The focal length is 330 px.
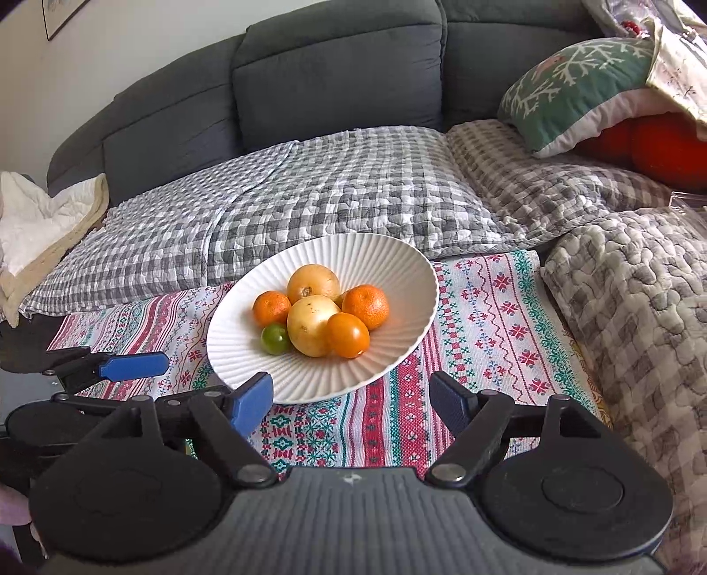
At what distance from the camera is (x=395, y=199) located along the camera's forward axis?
1.214 ft

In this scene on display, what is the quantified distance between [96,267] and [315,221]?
441 mm

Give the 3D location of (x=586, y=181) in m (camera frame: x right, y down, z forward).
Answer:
(0.257, -0.130, 0.274)

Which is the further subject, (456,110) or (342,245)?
(456,110)

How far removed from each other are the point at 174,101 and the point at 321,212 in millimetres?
836

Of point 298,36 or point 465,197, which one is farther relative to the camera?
point 298,36

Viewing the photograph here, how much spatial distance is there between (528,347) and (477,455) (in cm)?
20.9

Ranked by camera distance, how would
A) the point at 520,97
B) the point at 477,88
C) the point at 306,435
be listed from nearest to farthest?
the point at 306,435 → the point at 520,97 → the point at 477,88

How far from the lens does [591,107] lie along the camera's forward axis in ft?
0.878

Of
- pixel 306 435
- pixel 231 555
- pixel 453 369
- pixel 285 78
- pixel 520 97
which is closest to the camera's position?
pixel 231 555

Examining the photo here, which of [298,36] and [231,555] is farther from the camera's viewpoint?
[298,36]

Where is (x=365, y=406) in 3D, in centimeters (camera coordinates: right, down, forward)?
(1.1, 7.8, 23.3)

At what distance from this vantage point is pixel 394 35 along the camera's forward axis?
58.3cm

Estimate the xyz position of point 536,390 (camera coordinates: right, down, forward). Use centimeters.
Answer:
(13.4, 6.6, 20.5)

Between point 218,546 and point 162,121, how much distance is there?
3.709 feet

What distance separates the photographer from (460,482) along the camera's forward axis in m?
0.053

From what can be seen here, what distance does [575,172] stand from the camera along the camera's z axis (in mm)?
290

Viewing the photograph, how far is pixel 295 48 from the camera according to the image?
2.157 ft

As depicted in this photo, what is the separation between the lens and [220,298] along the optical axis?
0.384 m

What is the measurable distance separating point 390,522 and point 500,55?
34.42 inches

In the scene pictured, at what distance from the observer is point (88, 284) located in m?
0.469

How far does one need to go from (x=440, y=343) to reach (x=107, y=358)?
250 mm

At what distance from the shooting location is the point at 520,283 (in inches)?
10.88
